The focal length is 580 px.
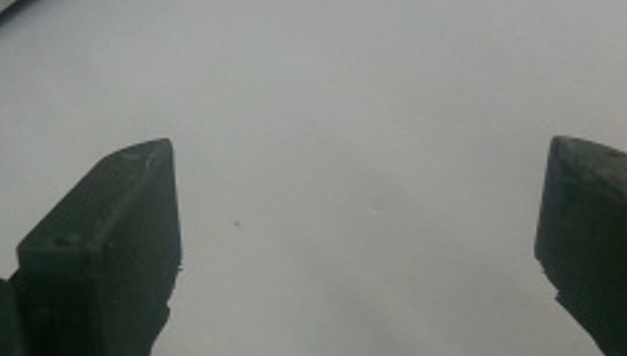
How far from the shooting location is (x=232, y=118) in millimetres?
215

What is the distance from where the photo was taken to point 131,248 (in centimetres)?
8.0

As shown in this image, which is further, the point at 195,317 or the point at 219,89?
the point at 219,89

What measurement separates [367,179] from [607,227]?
116mm

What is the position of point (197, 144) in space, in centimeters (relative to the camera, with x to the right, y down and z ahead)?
(-4.2, -1.2, 21.1)

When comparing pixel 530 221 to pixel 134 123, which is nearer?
pixel 530 221

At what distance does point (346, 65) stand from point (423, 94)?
3.2 centimetres

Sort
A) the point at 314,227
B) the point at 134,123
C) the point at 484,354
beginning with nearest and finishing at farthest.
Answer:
the point at 484,354, the point at 314,227, the point at 134,123

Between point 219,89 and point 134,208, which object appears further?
point 219,89

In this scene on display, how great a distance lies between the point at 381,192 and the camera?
194 mm

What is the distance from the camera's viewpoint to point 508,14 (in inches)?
8.90

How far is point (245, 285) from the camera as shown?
7.20 inches

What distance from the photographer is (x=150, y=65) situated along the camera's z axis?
0.762 ft

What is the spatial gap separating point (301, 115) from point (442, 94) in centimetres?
5.2

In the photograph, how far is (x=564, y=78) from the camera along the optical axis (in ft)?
0.684

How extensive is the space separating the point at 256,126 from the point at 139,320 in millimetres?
136

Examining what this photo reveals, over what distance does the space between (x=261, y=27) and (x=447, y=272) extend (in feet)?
0.407

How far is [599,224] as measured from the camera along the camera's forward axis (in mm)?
85

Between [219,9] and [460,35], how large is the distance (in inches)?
3.94

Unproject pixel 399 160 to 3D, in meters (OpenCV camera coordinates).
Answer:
(0.030, -0.006, 0.199)

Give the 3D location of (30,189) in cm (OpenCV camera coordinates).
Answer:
(-10.2, 0.4, 20.9)

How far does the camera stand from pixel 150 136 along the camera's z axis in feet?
0.705

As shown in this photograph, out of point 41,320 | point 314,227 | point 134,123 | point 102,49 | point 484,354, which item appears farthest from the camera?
point 102,49
